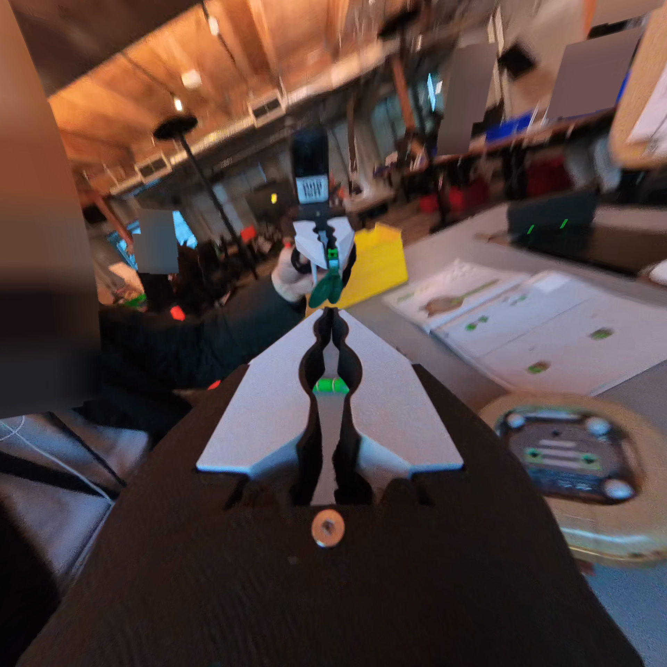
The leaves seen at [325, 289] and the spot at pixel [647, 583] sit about 26 centimetres from each other.
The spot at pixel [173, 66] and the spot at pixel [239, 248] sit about 350 centimetres from each other.
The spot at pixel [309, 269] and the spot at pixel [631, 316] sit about 34 centimetres from each other.
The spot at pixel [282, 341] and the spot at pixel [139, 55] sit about 572 centimetres from each other.
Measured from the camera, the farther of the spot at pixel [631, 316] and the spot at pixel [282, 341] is the spot at pixel [631, 316].
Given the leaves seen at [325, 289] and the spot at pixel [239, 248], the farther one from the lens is the spot at pixel [239, 248].
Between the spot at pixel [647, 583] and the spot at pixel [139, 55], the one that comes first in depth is the spot at pixel [647, 583].
